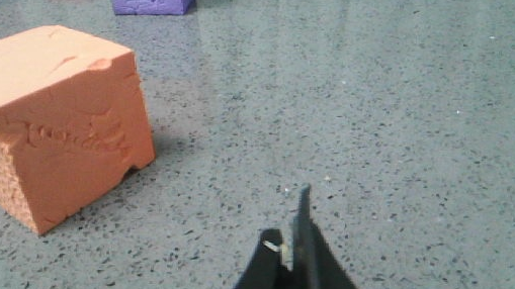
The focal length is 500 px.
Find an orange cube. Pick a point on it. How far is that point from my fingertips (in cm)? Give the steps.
Where the fingertips would meet: at (294, 265), depth ≈ 11.7 cm
Orange cube: at (53, 121), depth ≈ 19.4 cm
Ahead = object depth - fingertip depth = 19.4 - 11.7 = 7.7 cm
Right of the fingertips ≈ -9.1 cm
Down from the fingertips ≈ -3.5 cm
Total distance = sqrt(ahead^2 + right^2 + down^2) = sqrt(7.7^2 + (-9.1)^2 + (-3.5)^2) = 12.4 cm
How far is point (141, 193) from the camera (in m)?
0.226
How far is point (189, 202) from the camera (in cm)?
22.1
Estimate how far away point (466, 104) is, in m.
0.286
